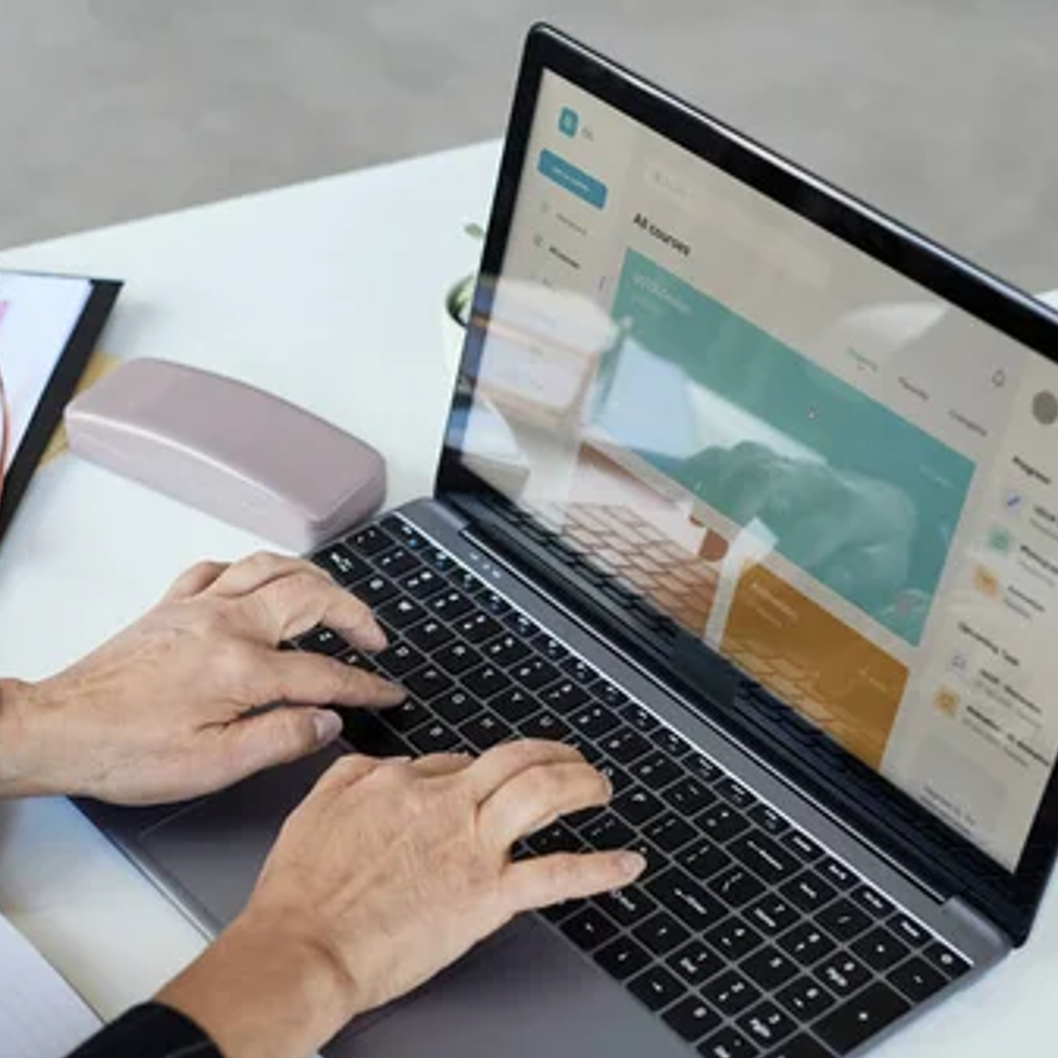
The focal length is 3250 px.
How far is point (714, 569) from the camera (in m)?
1.248
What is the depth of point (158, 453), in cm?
136.7
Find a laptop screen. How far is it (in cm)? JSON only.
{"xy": [808, 463], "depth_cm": 119.5}
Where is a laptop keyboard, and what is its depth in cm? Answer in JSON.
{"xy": [673, 805], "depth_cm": 122.1}
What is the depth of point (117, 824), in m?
1.222
